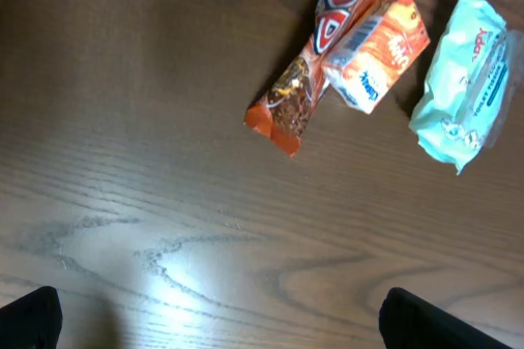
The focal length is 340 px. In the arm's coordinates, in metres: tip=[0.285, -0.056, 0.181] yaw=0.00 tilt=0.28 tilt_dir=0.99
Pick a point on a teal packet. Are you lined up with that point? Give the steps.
Teal packet: pixel (484, 52)
Going straight down, the gripper lands at: (181, 177)
Offset right in the picture ≈ 0.227 m
Offset up in the picture ≈ 0.099 m
Picture right, in the arm's axes = (cos(yaw), sin(yaw)) = (cos(0.00), sin(0.00)) = (1.000, 0.000)
Picture up, in the arm's axes = (-sin(yaw), cos(yaw)) = (0.000, 1.000)
Move = offset right · picture right + offset up · picture up = 0.227 · (1.000, 0.000) + 0.099 · (0.000, 1.000) = (0.227, 0.099) m
New position = tip + move = (0.285, -0.056) + (0.227, 0.099) = (0.512, 0.043) m
Length of the move = √(0.227² + 0.099²) = 0.248 m
Lined up (within 0.02 m)? 0.248 ≥ 0.02, so no
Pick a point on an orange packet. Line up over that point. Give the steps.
Orange packet: pixel (385, 41)
Going straight down, the gripper lands at: (181, 177)
Offset right in the picture ≈ 0.140 m
Offset up in the picture ≈ 0.102 m
Picture right, in the arm's axes = (cos(yaw), sin(yaw)) = (cos(0.00), sin(0.00)) = (1.000, 0.000)
Picture up, in the arm's axes = (-sin(yaw), cos(yaw)) = (0.000, 1.000)
Move = offset right · picture right + offset up · picture up = 0.140 · (1.000, 0.000) + 0.102 · (0.000, 1.000) = (0.140, 0.102) m
New position = tip + move = (0.285, -0.056) + (0.140, 0.102) = (0.425, 0.046) m
Length of the move = √(0.140² + 0.102²) = 0.173 m
Already lined up (within 0.02 m)? 0.173 ≥ 0.02, so no
